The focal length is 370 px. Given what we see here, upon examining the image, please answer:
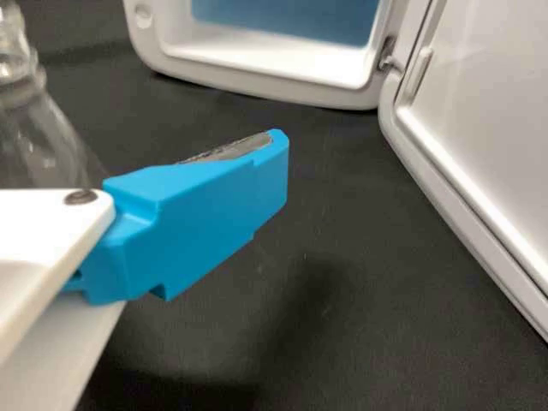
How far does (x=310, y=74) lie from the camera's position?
1.245 ft

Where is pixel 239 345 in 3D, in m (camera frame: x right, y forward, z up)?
(-0.017, 0.207, -0.077)

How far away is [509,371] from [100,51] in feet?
1.619

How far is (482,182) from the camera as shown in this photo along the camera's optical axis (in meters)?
0.254

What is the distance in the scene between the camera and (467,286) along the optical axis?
0.804 feet

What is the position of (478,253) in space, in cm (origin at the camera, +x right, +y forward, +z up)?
(14.2, 25.9, -3.2)

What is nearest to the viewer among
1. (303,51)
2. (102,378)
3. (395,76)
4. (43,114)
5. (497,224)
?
(102,378)

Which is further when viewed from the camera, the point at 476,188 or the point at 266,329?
the point at 476,188

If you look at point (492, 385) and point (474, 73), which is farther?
point (474, 73)

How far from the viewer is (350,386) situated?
0.642ft

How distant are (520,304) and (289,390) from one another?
6.03 inches

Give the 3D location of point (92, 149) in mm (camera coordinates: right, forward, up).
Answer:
(-151, 318, 48)

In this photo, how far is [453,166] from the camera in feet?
0.909

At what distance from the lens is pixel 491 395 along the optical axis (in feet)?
0.646

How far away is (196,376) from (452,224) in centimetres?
20.7

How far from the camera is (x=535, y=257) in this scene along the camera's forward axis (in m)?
0.219

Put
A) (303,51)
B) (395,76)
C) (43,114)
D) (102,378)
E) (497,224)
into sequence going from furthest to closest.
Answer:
(303,51)
(395,76)
(497,224)
(43,114)
(102,378)

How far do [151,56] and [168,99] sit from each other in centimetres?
5.2

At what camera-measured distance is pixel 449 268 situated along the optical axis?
254 millimetres

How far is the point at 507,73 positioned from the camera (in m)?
0.228

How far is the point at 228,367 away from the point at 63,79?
354mm

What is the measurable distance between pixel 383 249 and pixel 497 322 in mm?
79

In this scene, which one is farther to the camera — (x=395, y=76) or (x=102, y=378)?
(x=395, y=76)
